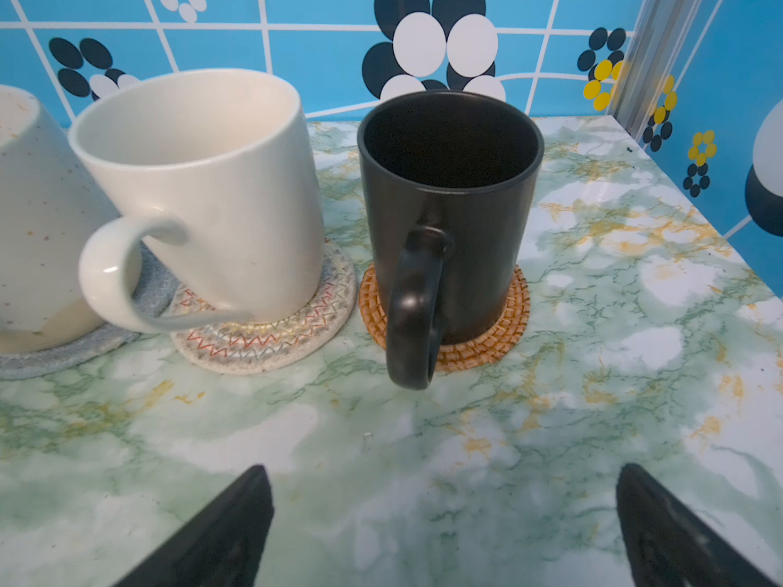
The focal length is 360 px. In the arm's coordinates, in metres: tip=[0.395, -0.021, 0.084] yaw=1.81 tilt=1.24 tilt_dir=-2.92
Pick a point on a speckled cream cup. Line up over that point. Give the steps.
Speckled cream cup: at (11, 218)
Spot straight below the gripper: (426, 545)
Offset right in the image ≈ -0.173 m
Offset up in the image ≈ 0.085 m
Image right, in the arm's axes = (cos(yaw), sin(yaw)) = (cos(1.81), sin(1.81)) = (-0.237, 0.972)
Image up, in the arm's axes = (-sin(yaw), cos(yaw)) = (-0.972, -0.237)
Move = offset right × image right + offset up × image up = -0.173 × (-0.237, 0.972) + 0.085 × (-0.972, -0.237) = (-0.042, -0.188) m
Target = tip + move = (0.395, -0.021) + (-0.042, -0.188) = (0.353, -0.209) m
Distance to move = √((-0.042)² + (-0.188)²) = 0.193 m
Lined up before moving (within 0.02 m)? 0.193 ≥ 0.02, so no
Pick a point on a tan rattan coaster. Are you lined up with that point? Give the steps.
Tan rattan coaster: at (462, 356)
Spot straight below the gripper: (426, 545)
Offset right in the image ≈ 0.019 m
Offset up in the image ≈ 0.081 m
Image right, in the arm's axes = (cos(yaw), sin(yaw)) = (cos(1.81), sin(1.81)) = (-0.237, 0.972)
Image up, in the arm's axes = (-sin(yaw), cos(yaw)) = (-0.972, -0.237)
Move = offset right × image right + offset up × image up = 0.019 × (-0.237, 0.972) + 0.081 × (-0.972, -0.237) = (-0.083, -0.001) m
Target = tip + move = (0.395, -0.021) + (-0.083, -0.001) = (0.312, -0.022) m
Distance to move = √((-0.083)² + (-0.001)²) = 0.083 m
Lined up (within 0.02 m)? 0.083 ≥ 0.02, so no
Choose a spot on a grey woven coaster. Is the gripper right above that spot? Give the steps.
Grey woven coaster: at (157, 282)
Spot straight below the gripper: (426, 545)
Offset right in the image ≈ -0.169 m
Offset up in the image ≈ 0.121 m
Image right, in the arm's axes = (cos(yaw), sin(yaw)) = (cos(1.81), sin(1.81)) = (-0.237, 0.972)
Image up, in the arm's axes = (-sin(yaw), cos(yaw)) = (-0.972, -0.237)
Move = offset right × image right + offset up × image up = -0.169 × (-0.237, 0.972) + 0.121 × (-0.972, -0.237) = (-0.078, -0.193) m
Target = tip + move = (0.395, -0.021) + (-0.078, -0.193) = (0.317, -0.214) m
Distance to move = √((-0.078)² + (-0.193)²) = 0.208 m
Lined up (within 0.02 m)? 0.208 ≥ 0.02, so no
